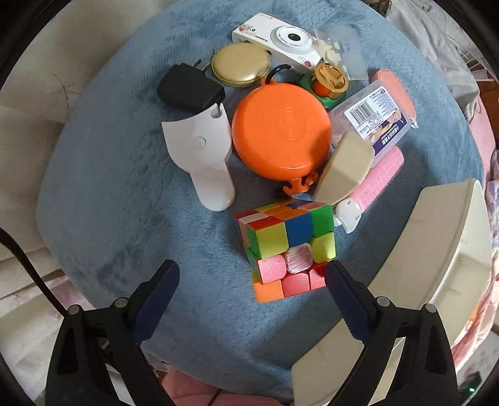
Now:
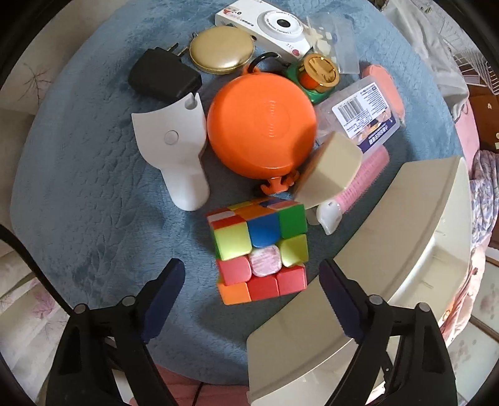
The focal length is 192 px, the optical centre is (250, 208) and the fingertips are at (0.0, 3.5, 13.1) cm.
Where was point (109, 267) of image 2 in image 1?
[134, 267]
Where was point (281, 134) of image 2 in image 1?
[299, 138]
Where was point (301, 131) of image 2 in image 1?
[317, 134]
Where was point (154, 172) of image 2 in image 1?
[183, 176]
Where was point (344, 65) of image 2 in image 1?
[353, 72]
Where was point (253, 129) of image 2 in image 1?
[273, 134]
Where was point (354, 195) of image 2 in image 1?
[372, 195]
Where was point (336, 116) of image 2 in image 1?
[349, 120]
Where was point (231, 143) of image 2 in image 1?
[255, 147]
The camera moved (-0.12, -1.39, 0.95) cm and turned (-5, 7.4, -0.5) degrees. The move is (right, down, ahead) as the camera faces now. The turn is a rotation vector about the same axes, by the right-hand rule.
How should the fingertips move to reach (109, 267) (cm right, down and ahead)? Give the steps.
Match in image 1: (134, 267)
Lens distortion: too large to triangulate
Depth by eye: about 15.6 cm
Right of the camera: about -14.9 cm
Down from the camera: about 6.2 cm
From the fingertips = (right, down, depth) - fingertips = (-14.9, 6.2, 15.6) - (0.0, 3.5, 13.1) = (-14.9, 2.7, 2.5) cm
Between the fingers? no
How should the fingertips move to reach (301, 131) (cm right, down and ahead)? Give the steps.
Match in image 1: (317, 134)
Lens distortion: too large to triangulate
Depth by eye: about 12.4 cm
Right of the camera: about 3.6 cm
Down from the camera: about -5.4 cm
From the fingertips = (right, down, depth) - fingertips = (3.6, -5.4, 12.4) - (0.0, 3.5, 13.1) = (3.6, -8.9, -0.7) cm
Between the fingers? no
